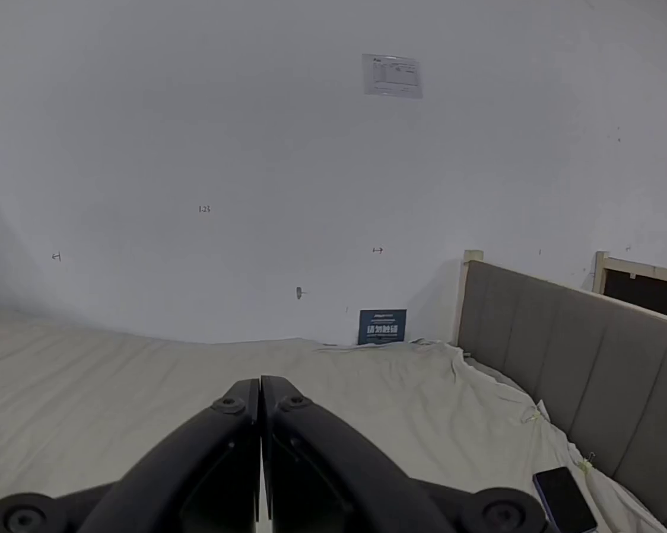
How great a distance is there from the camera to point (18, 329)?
0.836 m

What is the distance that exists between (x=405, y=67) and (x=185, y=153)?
2.865 ft

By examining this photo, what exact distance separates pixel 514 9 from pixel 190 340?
2003 mm

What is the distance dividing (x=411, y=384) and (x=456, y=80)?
1090 mm

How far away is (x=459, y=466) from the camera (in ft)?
1.793

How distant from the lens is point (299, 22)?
1022 millimetres

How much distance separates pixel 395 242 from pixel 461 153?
427 mm

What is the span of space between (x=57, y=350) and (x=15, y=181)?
2.638ft

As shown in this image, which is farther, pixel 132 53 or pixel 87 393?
pixel 132 53

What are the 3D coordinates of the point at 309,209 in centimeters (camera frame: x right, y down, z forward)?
(-8.0, -19.4, 114.0)

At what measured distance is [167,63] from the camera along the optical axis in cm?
97.5

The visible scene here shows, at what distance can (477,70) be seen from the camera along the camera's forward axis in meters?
1.146

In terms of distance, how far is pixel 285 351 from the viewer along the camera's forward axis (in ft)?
3.558

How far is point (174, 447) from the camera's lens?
0.064 meters

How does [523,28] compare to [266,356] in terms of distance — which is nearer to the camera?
[266,356]

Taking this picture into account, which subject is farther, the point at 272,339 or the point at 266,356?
the point at 272,339

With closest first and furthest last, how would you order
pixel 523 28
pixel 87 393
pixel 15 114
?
pixel 87 393, pixel 15 114, pixel 523 28

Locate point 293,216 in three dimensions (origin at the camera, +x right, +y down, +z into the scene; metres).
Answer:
(-0.135, -0.170, 1.136)

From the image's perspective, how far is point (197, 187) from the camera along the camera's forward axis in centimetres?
107.2

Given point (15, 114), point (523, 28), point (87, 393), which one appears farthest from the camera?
point (523, 28)

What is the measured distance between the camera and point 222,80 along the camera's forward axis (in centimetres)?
102.1

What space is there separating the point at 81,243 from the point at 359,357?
1.104 m

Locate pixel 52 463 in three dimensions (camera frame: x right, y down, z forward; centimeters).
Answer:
(-46.7, 37.5, 38.6)
